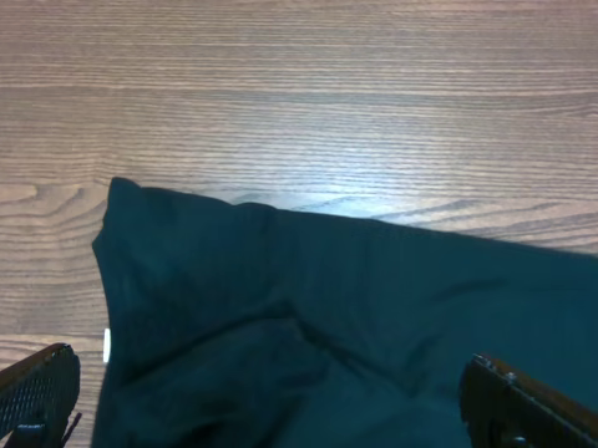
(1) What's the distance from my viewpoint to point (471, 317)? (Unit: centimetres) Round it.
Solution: Somewhere near 34 cm.
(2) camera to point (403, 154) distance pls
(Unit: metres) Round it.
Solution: 0.36 m, roughly.
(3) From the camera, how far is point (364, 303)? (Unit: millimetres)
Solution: I'd say 333 mm.
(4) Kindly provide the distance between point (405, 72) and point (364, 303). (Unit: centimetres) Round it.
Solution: approx 21 cm
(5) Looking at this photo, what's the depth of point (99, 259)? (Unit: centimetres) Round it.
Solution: It's about 32 cm away.
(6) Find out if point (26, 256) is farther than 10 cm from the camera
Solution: Yes
